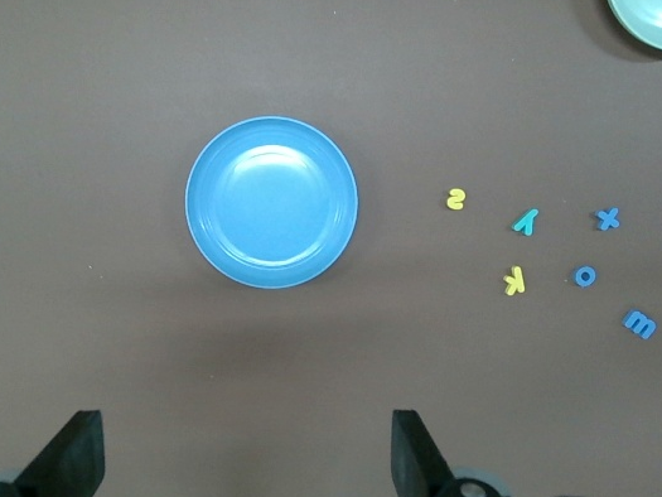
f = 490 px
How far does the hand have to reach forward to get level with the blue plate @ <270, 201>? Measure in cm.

42.1 cm

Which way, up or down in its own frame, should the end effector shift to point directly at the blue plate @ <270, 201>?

up

